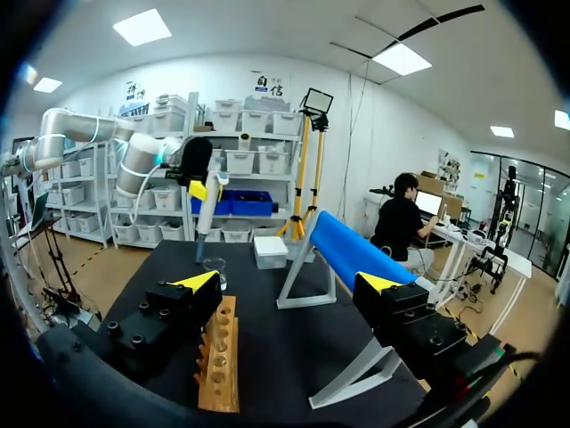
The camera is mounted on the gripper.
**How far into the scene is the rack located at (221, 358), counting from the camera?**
about 205 millimeters

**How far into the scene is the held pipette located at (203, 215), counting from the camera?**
about 313 millimeters

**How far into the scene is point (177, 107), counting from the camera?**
about 1557 millimeters

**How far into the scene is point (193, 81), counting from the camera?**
about 1834 millimeters

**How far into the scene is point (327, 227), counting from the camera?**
about 347 millimeters

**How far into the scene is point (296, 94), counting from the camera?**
about 2187 millimeters

